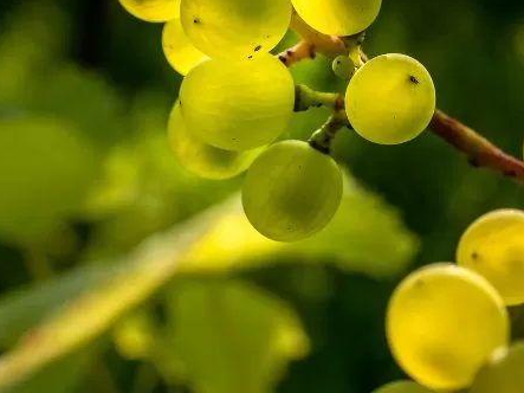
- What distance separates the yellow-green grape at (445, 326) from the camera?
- Its depth is about 21.7 cm.
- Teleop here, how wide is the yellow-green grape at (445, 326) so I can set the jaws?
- Probably around 1.6 cm.
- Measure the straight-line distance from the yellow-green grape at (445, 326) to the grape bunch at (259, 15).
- Straight line: 5.2 cm.
